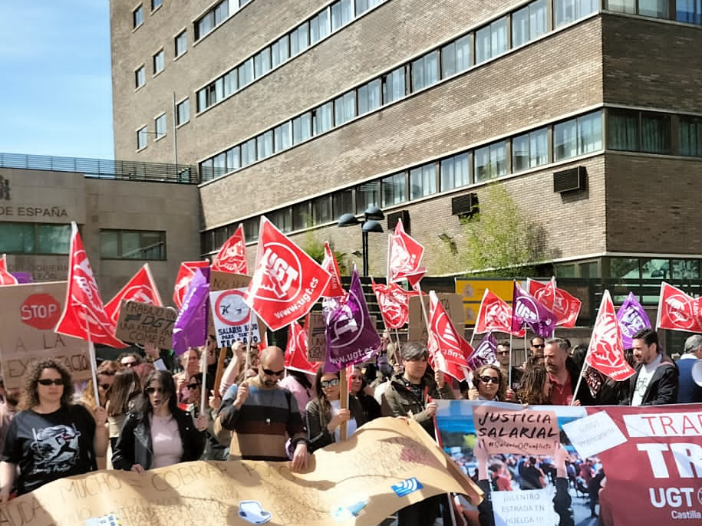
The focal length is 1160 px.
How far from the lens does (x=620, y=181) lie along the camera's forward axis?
1181 inches

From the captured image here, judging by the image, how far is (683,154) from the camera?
102 ft

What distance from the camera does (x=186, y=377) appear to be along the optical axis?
38.4 ft

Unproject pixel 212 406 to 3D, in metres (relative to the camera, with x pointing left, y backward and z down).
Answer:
(1.16, -9.95, 1.22)

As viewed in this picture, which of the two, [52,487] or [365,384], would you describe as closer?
[52,487]

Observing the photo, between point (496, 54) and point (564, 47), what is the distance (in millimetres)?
3565

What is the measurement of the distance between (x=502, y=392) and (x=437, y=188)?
2827 centimetres

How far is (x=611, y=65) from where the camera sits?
98.4ft

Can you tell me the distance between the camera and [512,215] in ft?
108

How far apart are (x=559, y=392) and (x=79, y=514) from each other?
473 cm

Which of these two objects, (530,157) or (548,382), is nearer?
(548,382)

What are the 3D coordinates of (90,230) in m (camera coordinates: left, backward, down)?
(11.33, -53.00, -1.34)

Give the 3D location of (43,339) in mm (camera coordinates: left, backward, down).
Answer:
(2272, -8965, 584)

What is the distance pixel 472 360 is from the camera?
13.6m

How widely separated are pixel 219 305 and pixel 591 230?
2041 centimetres

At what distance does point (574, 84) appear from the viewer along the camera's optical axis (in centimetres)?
3097

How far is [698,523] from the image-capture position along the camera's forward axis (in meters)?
9.40

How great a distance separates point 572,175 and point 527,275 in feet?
9.93

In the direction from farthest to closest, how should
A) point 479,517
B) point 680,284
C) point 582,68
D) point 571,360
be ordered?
point 582,68 > point 680,284 > point 571,360 > point 479,517

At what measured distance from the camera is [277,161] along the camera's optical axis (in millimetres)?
50070

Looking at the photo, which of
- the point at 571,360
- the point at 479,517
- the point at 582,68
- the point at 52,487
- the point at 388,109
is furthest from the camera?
the point at 388,109

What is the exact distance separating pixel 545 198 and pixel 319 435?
24102mm
